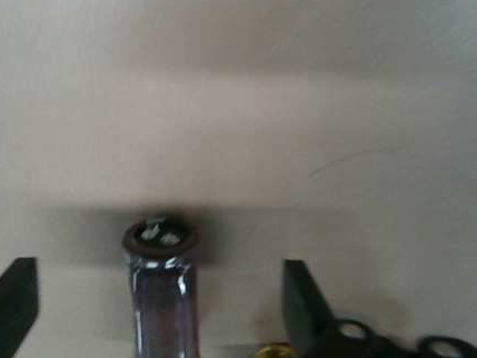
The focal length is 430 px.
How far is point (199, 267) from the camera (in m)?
0.18
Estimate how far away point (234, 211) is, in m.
0.18
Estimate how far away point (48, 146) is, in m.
0.18
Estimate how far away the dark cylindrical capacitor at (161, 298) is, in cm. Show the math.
True span: about 2.5 cm
Edges: (132, 299), (197, 298)
Apparent span = sqrt((197 - 132)^2 + (299 - 298)^2) = 65 px
Depth = focal length * true span / apparent span = 430 * 2.5 / 65 = 16.5 cm
